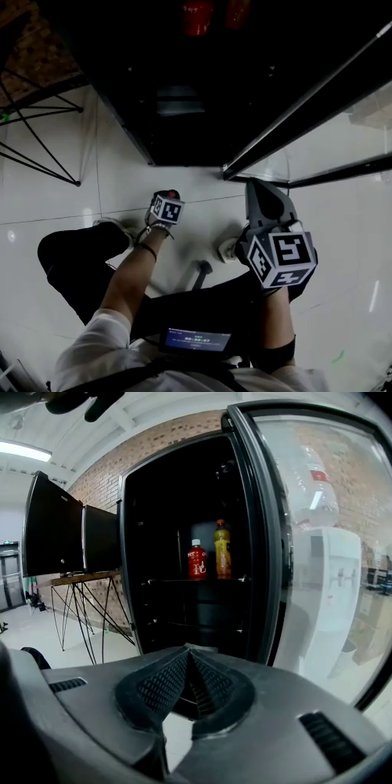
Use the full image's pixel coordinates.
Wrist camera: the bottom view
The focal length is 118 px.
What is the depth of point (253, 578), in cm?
19.8
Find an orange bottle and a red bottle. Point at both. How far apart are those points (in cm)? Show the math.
Orange bottle: at (221, 551), depth ~ 41.1 cm
Red bottle: at (196, 560), depth ~ 41.2 cm
Gap across the image ~ 9.8 cm
Depth gap = 41.2 - 41.1 = 0.1 cm
Total distance = sqrt(gap across the image**2 + depth gap**2) = sqrt(9.8**2 + 0.1**2) = 9.8 cm
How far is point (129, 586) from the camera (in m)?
0.33
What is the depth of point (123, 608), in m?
1.24
